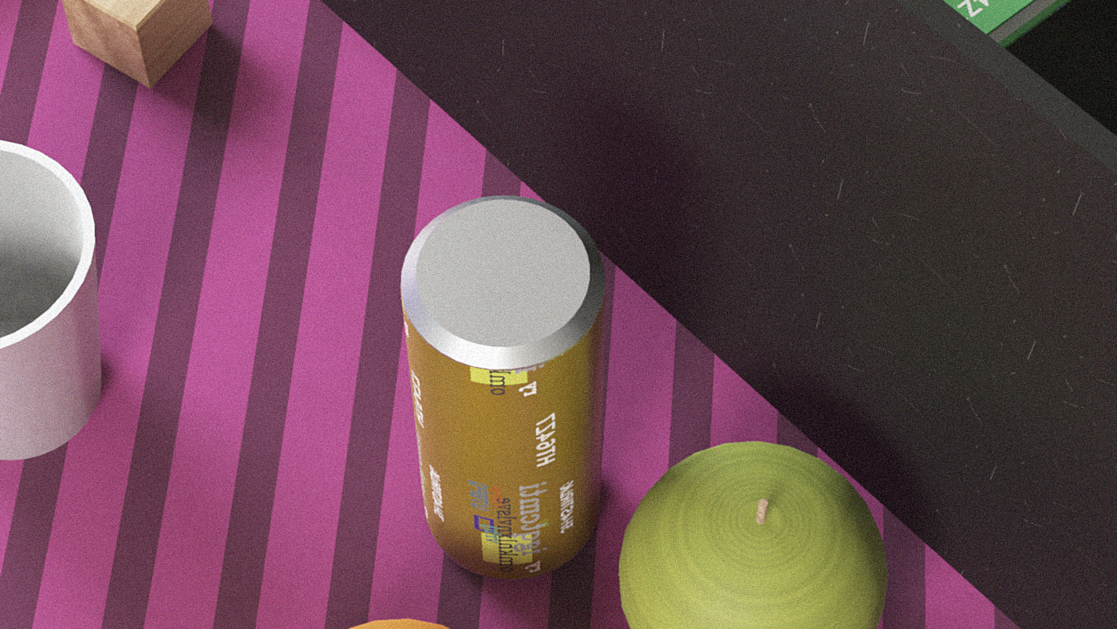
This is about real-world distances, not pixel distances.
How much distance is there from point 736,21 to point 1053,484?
15.0cm

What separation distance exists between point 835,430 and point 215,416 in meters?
0.191

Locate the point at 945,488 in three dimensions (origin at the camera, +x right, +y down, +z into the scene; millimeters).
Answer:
(111, 50, 724)

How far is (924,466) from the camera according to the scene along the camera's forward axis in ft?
2.382

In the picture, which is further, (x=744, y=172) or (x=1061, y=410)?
(x=744, y=172)

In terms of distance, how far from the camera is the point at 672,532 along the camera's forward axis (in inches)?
27.14

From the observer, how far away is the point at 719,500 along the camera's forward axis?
0.689 meters

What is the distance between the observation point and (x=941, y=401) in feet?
2.272

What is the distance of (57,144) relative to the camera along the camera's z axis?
0.834 metres

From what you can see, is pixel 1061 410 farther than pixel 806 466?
No

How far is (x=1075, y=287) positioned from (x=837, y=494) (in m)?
0.118

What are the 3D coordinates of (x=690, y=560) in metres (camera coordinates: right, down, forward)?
(0.036, 0.067, 0.683)

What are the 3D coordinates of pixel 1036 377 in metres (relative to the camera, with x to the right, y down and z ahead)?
(0.122, 0.016, 0.644)

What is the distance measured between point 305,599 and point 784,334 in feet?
0.532

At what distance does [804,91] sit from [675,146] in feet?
0.272

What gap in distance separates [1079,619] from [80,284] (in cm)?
29.7

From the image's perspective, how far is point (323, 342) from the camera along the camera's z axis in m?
0.794

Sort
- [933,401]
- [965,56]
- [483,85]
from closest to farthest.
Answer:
[965,56], [933,401], [483,85]

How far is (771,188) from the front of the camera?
69.3cm

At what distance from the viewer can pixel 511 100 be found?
2.599ft

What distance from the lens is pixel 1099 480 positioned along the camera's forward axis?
25.67 inches

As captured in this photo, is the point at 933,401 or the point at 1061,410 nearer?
the point at 1061,410

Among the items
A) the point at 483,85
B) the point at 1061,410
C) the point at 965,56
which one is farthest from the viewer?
the point at 483,85
